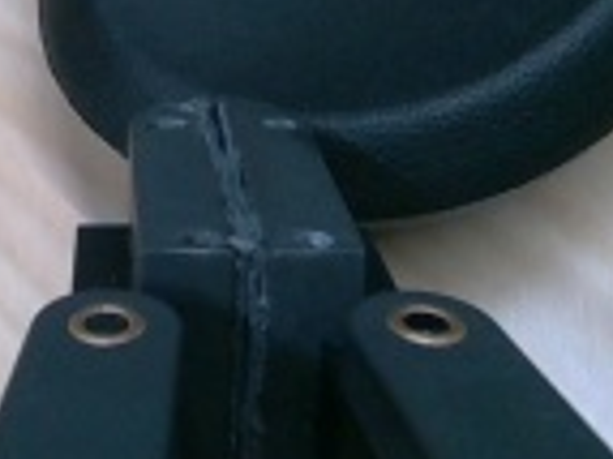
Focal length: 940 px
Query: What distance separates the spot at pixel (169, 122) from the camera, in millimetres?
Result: 94
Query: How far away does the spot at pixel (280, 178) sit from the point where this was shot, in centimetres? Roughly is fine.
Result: 9
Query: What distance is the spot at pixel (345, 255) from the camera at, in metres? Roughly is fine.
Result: 0.08
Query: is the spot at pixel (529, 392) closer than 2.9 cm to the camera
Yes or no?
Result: no
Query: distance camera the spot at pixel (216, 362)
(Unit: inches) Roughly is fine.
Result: 3
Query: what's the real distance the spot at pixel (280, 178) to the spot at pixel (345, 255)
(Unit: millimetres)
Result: 12
